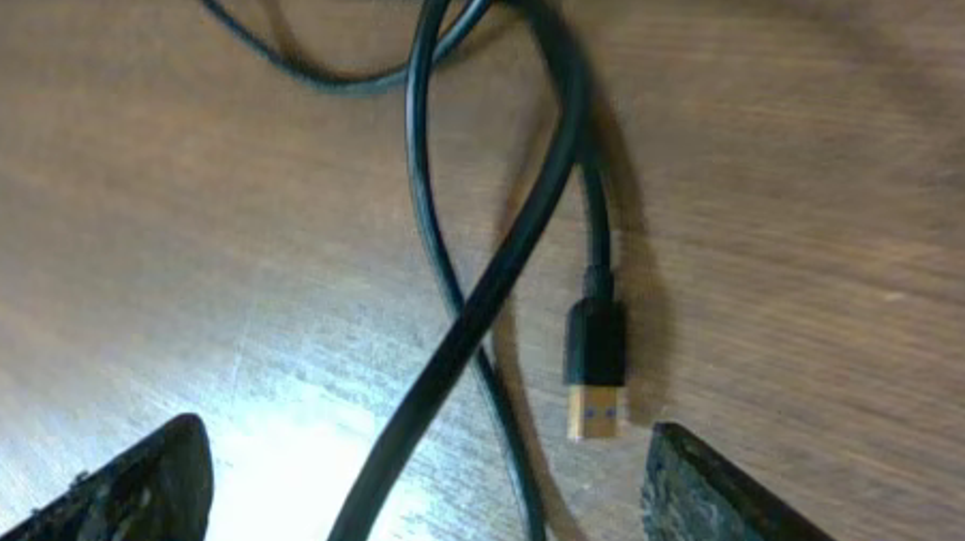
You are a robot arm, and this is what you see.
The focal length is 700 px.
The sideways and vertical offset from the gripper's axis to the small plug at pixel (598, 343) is 4.0 cm to the right and 2.9 cm down.
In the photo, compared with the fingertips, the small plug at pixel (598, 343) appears higher.
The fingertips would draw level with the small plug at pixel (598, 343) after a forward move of 6.7 cm.
